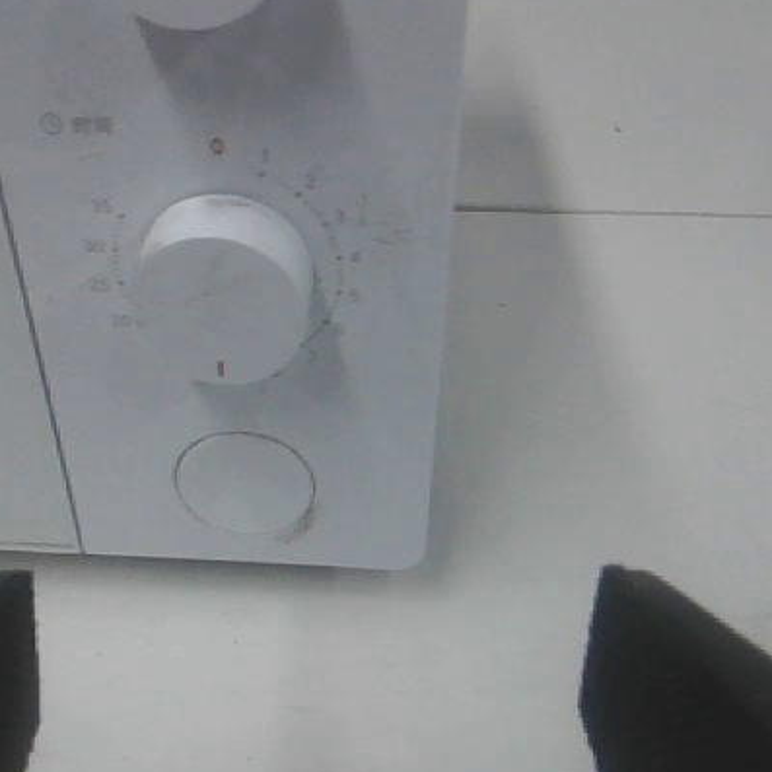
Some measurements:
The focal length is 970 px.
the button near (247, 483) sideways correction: 0.013 m to the left
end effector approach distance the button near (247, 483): 0.120 m
